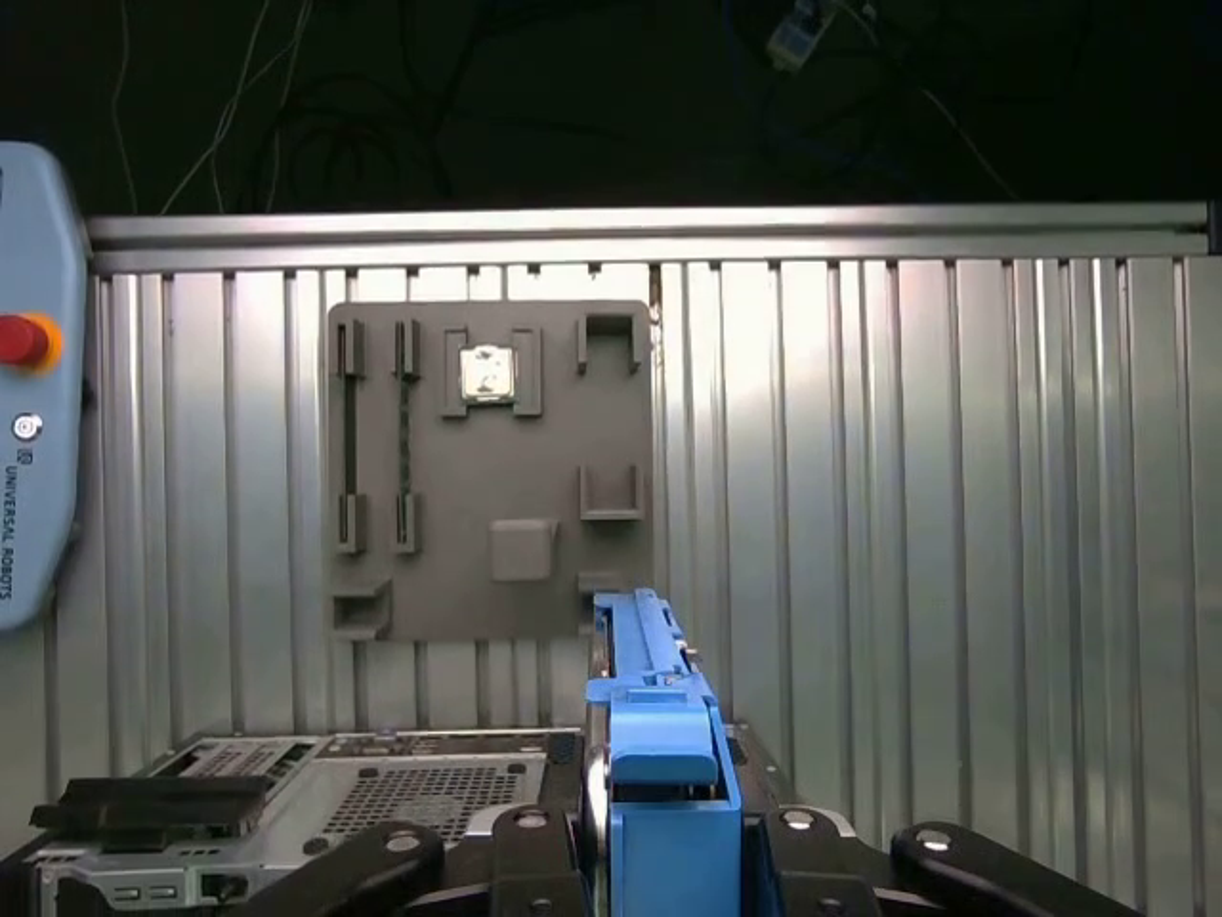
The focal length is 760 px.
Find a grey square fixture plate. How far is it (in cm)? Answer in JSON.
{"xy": [487, 480], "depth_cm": 48.2}
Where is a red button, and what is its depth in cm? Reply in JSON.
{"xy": [21, 341], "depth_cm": 43.1}
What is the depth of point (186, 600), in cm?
48.4
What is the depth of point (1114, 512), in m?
0.50
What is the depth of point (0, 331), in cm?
42.9
